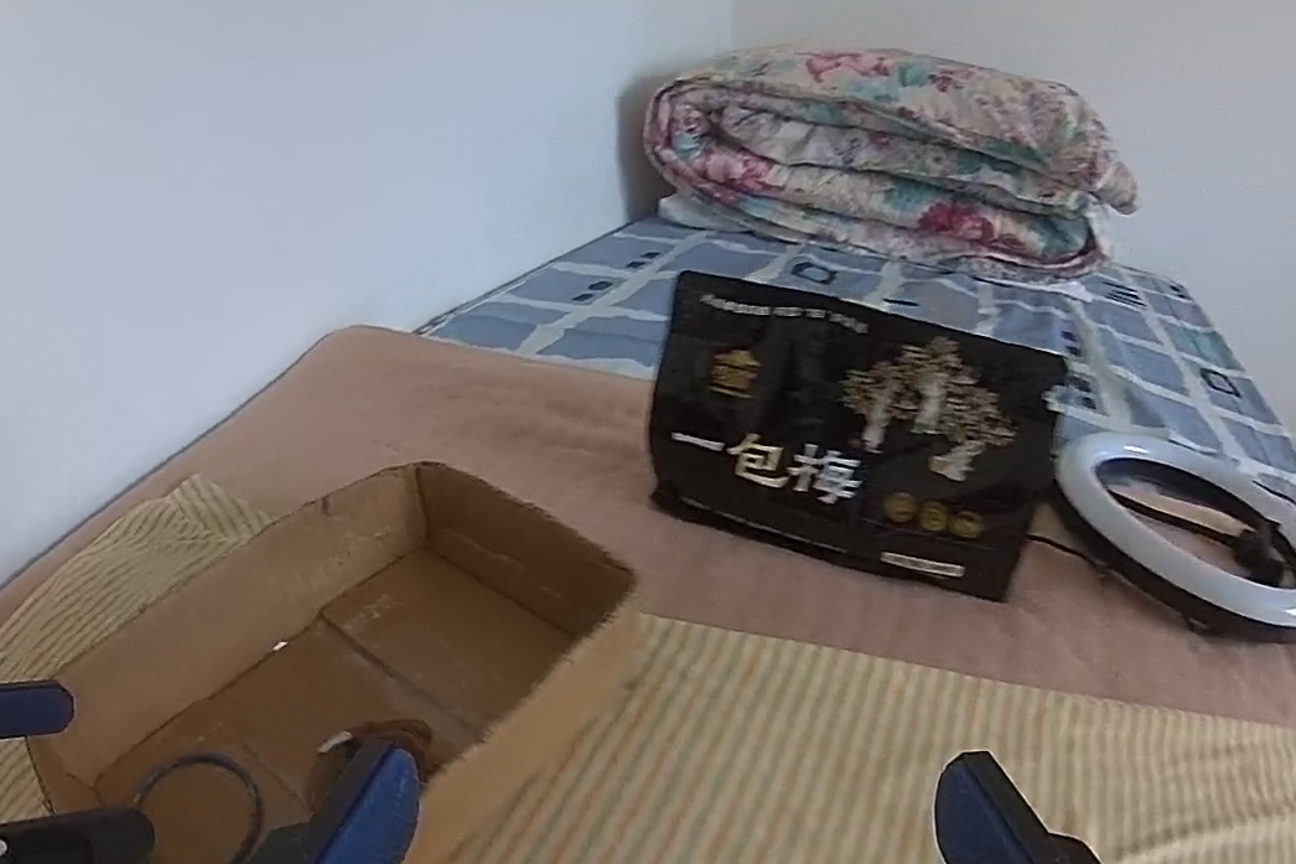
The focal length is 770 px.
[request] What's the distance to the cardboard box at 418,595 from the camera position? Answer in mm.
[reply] 400
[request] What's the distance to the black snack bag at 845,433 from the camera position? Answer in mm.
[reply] 425
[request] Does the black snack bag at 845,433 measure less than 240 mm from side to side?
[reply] Yes.
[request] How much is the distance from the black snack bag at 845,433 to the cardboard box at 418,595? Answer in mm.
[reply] 255
